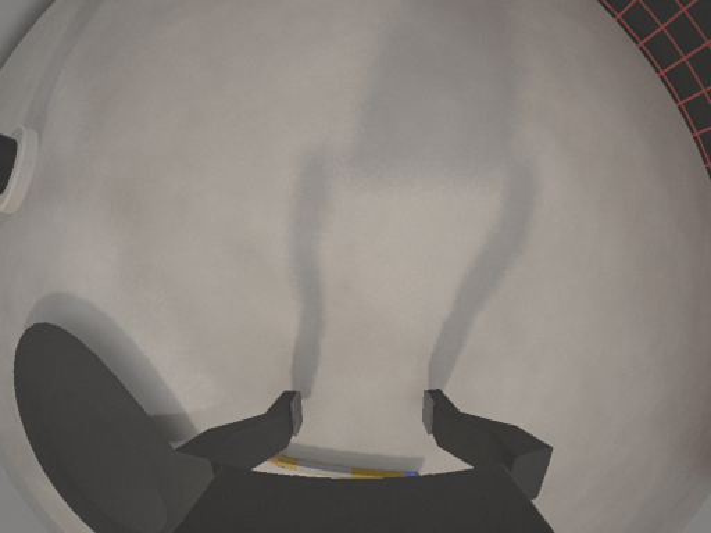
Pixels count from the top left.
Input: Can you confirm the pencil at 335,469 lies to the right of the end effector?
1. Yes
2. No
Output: 2.
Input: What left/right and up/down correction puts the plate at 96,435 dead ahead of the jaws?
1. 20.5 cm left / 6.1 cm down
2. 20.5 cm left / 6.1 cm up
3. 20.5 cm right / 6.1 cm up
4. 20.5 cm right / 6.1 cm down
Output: 1.
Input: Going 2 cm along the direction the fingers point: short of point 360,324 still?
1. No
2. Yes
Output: 1.
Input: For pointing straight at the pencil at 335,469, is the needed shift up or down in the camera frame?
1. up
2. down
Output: 2.
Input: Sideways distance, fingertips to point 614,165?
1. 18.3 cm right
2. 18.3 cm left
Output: 1.
